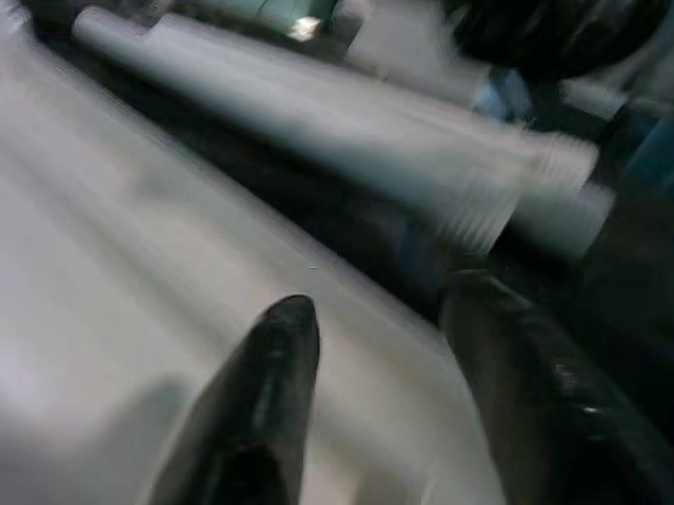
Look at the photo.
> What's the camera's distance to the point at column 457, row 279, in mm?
About 96 mm.
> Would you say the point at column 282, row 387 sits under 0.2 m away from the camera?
Yes.
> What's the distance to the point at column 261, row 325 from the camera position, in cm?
About 8.1 cm.
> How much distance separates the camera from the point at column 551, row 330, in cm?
About 7.0 cm.
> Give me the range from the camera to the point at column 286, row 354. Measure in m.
About 0.073 m.
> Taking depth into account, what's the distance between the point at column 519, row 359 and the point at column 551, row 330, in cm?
About 0.8 cm.
